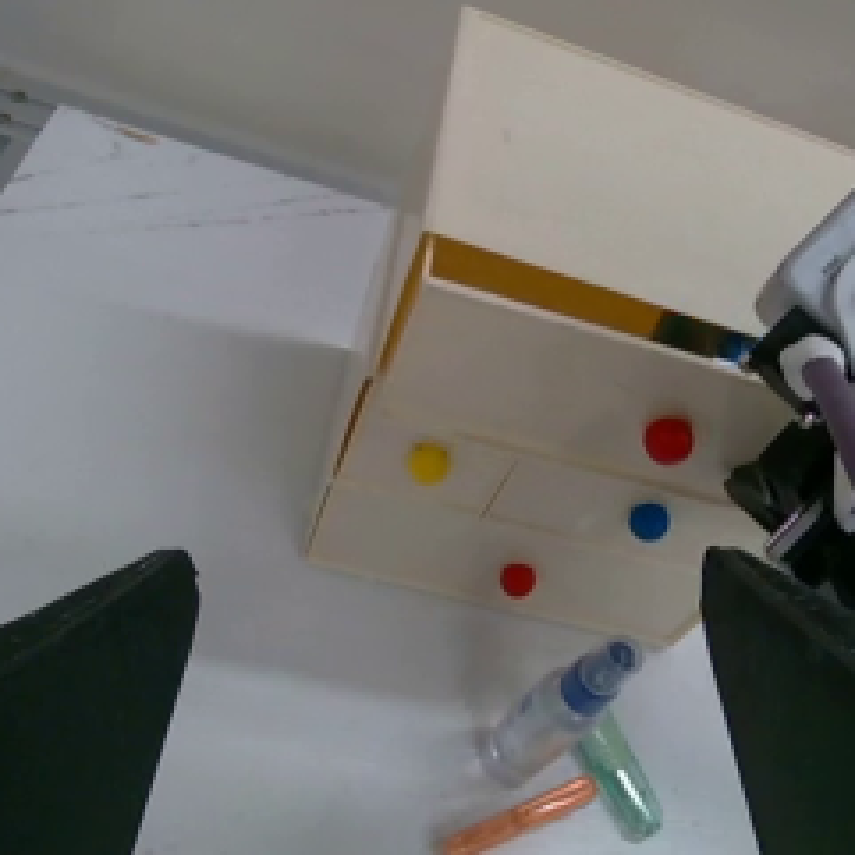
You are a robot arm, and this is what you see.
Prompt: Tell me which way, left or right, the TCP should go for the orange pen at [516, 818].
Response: Right.

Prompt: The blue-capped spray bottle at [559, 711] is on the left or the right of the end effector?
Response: Right.

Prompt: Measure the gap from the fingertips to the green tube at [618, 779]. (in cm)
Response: Approx. 35.7 cm.

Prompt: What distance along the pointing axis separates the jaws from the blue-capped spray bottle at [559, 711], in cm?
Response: Approx. 8.0 cm.

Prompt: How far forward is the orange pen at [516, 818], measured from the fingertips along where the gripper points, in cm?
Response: Approx. 5.7 cm.

